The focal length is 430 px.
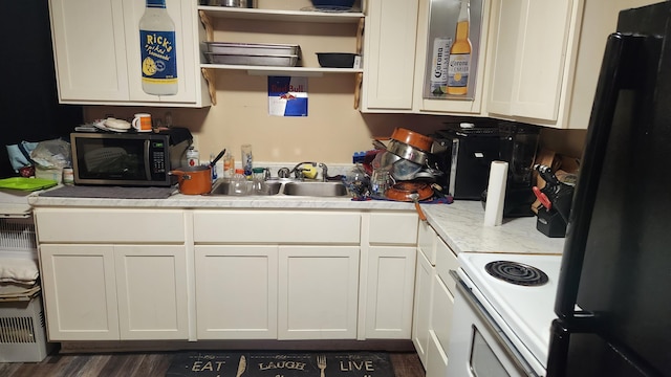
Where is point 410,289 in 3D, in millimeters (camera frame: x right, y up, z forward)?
(391, -528, 2240)

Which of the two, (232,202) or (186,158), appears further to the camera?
(186,158)

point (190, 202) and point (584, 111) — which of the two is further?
point (190, 202)

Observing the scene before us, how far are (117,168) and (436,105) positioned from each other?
1713mm

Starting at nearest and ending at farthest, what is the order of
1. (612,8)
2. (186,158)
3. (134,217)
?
1. (612,8)
2. (134,217)
3. (186,158)

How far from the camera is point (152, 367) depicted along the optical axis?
2242mm

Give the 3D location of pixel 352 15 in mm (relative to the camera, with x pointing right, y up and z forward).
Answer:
(92, 927, 2293)

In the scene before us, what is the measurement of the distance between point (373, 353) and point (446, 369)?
831mm

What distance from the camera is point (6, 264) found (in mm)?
2117

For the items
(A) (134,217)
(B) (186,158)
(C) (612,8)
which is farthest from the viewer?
(B) (186,158)

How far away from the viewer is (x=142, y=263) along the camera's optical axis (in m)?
2.15

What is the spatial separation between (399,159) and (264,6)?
3.98ft

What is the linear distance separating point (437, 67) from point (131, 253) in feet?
6.05

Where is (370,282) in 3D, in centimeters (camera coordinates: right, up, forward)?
(18, -49, 224)

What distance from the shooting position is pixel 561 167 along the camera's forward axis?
6.53 ft

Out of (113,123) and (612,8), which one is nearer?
(612,8)

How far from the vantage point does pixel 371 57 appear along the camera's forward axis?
2.30m

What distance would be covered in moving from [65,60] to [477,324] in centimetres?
230

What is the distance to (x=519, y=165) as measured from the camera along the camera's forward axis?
205 centimetres

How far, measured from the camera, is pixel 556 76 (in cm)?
151

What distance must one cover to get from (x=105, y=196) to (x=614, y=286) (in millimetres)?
2106

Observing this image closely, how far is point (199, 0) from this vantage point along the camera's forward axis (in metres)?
2.28

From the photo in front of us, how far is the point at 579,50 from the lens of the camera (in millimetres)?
1465
